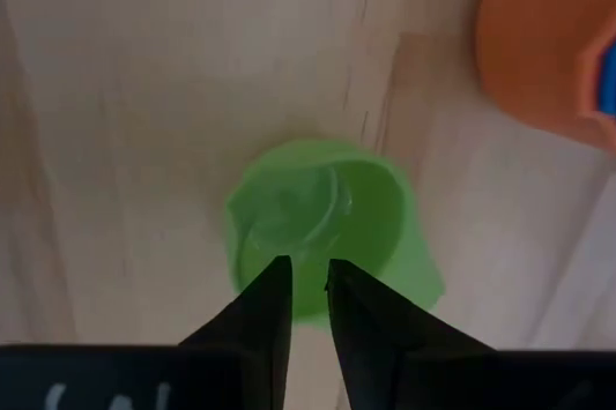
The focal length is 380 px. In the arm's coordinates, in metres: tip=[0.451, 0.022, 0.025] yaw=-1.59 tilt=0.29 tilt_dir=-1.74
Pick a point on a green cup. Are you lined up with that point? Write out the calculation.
Green cup: pixel (321, 202)
Where the gripper would land: (288, 236)
Gap right in the image ≈ 0.013 m
Gap up in the image ≈ 0.011 m
Image right, in the arm's axes = (cos(yaw), sin(yaw)) = (cos(-1.59), sin(-1.59)) = (-0.019, -1.000)
Image up, in the arm's axes = (-sin(yaw), cos(yaw)) = (1.000, -0.019)
Move = gap right * image right + gap up * image up = 0.013 * (-0.019, -1.000) + 0.011 * (1.000, -0.019) = (0.011, -0.013) m
Target = tip + move = (0.451, 0.022) + (0.011, -0.013) = (0.462, 0.009) m
Length of the move = sqrt(0.011^2 + (-0.013)^2) = 0.017 m
Lined up (within 0.02 m)? 0.017 < 0.02, so yes
